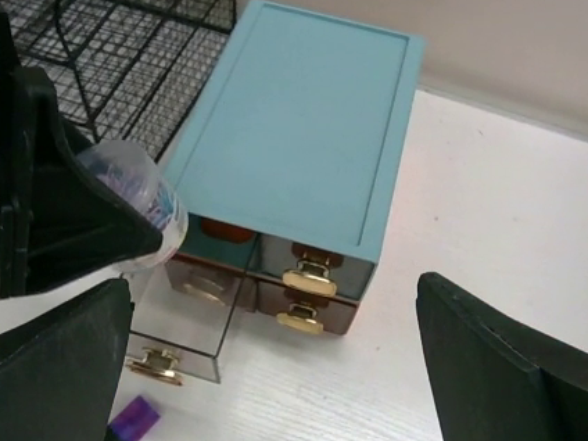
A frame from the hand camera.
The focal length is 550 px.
> closer to camera: pixel [452, 344] or the box located at [309, 122]? Format: JSON
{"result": "pixel [452, 344]"}
> closer to camera: pixel [3, 340] or the jar located at [140, 196]? Format: JSON
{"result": "pixel [3, 340]"}
> closer to camera: pixel [76, 377] or pixel [501, 58]? Format: JSON
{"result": "pixel [76, 377]"}
> closer to camera: pixel [343, 15] or pixel [416, 262]? Format: JSON
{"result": "pixel [416, 262]"}
> Find the distance between pixel [377, 182] and the camera. Report lengths in m. Format: JSON
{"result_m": 0.393}
> How far off is pixel [501, 58] from pixel [343, 15]? Report lengths in m. Format: JSON
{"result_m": 0.183}
